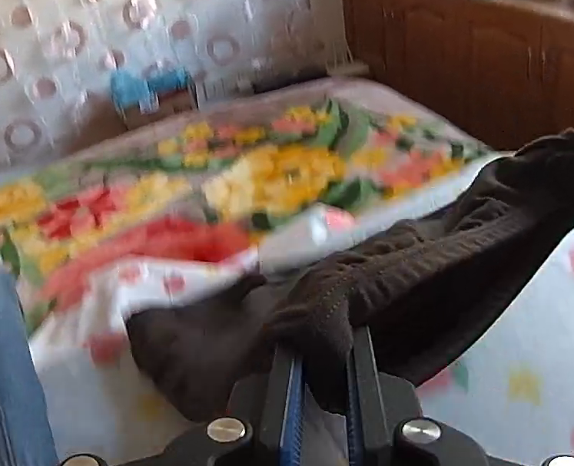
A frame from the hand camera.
[request] The point at <112, 189> from the point at <119, 410>, distance (meters)? Digits only.
[reply] 0.90
[request] Is the point at <183, 145> nearer the camera than the point at <292, 12>, or is it the reverse?
[reply] point at <183, 145>
[request] Work out how far the point at <470, 22> is from the camera's viewpoint. (in meters) Digits only.
[reply] 1.53
[request] Quick one: depth of the point at <312, 77> (meters)? Digits only.
[reply] 2.07
[request] Which of the two, the point at <119, 410> or the point at <291, 34>, is further from the camera?
[reply] point at <291, 34>
